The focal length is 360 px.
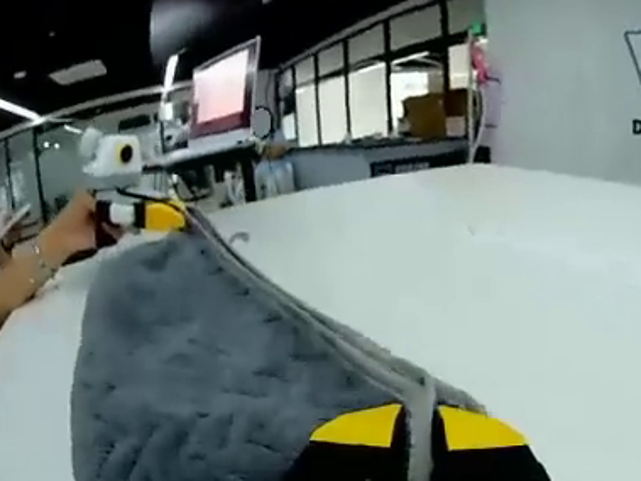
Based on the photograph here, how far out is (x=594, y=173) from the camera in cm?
189.8

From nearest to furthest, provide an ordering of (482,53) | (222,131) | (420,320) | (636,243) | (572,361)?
1. (572,361)
2. (420,320)
3. (636,243)
4. (222,131)
5. (482,53)

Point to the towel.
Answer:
[207,398]

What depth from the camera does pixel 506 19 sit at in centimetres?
206.0

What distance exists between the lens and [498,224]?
0.425 meters

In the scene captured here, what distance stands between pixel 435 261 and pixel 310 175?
8.305 ft

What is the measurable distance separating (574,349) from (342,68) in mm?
5411

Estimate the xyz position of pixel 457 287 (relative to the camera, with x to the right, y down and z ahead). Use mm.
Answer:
(111, 39, 276)

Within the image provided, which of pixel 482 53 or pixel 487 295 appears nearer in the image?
pixel 487 295

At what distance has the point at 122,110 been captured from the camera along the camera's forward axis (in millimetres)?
5497

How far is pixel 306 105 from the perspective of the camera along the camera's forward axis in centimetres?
583.1

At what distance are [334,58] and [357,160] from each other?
3.509 m

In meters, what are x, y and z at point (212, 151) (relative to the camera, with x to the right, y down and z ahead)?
(-0.241, -0.187, 0.738)

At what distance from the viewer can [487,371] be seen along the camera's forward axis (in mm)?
172

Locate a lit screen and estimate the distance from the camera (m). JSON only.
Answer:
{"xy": [225, 88], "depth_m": 0.857}

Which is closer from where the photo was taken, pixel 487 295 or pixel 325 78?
pixel 487 295

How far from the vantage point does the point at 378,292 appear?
290 mm

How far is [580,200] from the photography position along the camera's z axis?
0.506 m

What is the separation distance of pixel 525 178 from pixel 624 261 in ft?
1.809
